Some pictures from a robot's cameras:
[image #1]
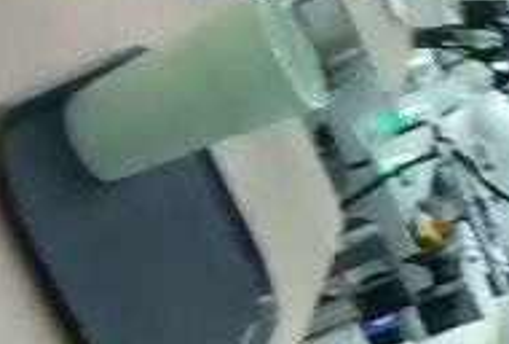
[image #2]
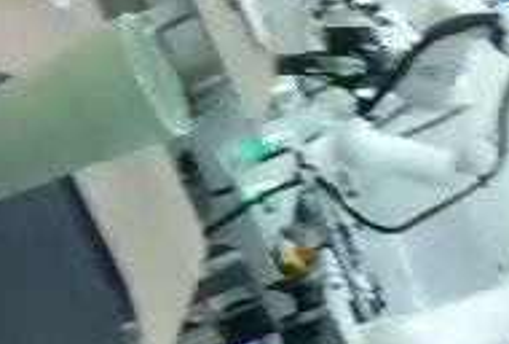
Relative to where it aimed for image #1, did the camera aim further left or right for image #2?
Right
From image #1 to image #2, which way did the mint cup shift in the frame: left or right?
Left
